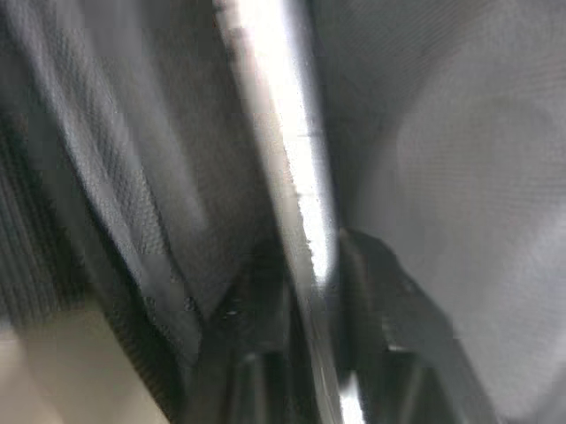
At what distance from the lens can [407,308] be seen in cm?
6.3

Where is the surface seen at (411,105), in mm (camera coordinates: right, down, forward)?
(29, -24, 78)

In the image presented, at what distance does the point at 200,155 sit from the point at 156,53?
23 millimetres

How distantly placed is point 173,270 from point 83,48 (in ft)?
0.17

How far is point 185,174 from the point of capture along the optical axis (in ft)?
0.27

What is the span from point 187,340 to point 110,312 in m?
0.02

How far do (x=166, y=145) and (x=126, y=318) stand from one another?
4.2 cm

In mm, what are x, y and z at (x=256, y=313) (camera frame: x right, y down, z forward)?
(-5, 18, 63)

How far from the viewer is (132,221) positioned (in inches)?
3.19

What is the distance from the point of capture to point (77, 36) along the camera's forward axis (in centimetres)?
7.0

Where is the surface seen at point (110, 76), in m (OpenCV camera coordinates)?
(-0.037, -0.029, 0.074)

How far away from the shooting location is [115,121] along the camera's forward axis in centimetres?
7.6

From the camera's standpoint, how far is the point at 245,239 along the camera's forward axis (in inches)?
3.31

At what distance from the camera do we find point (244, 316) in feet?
0.21

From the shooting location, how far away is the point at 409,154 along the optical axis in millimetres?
80

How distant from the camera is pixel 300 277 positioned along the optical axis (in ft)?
0.23

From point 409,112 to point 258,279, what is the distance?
0.05m

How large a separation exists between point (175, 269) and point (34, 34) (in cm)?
5.7
